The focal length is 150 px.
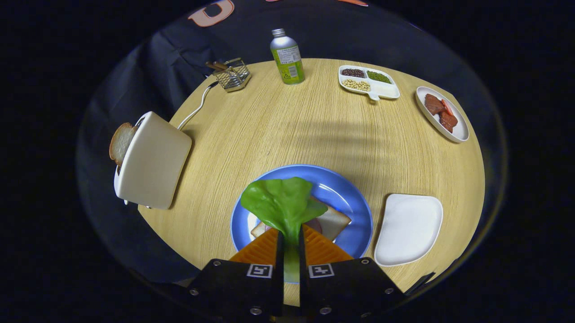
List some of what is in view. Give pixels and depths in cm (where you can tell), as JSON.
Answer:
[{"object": "table", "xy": [287, 125], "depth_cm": 29.0}, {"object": "bottle", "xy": [287, 55]}, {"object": "bread", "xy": [330, 222], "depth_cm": 18.6}, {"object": "blue plate", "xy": [348, 190], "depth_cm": 19.5}, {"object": "wire basket", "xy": [233, 74]}, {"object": "white tray", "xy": [409, 229]}]

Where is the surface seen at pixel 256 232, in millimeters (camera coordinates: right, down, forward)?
(-52, 112, 196)

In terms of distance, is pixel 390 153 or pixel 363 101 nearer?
pixel 390 153

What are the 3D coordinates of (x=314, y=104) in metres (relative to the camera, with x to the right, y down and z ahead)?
(0.051, -0.162, 0.301)

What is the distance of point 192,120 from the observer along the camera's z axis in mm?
383

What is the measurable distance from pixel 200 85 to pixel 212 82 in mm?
113

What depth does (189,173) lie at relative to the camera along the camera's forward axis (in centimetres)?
29.9

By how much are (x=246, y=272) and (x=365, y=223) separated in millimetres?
171

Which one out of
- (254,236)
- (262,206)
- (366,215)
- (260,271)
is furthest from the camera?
(254,236)

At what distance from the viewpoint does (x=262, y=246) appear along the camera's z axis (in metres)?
0.099

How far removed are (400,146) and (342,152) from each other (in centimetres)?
12.2

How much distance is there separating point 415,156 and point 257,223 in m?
0.320

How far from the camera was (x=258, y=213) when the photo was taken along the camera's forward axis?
0.468 ft

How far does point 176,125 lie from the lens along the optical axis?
40.5cm

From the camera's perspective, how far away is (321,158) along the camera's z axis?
0.249 metres

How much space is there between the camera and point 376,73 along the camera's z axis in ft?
0.973

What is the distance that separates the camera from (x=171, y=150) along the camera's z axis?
0.841ft

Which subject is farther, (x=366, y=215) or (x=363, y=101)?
(x=363, y=101)
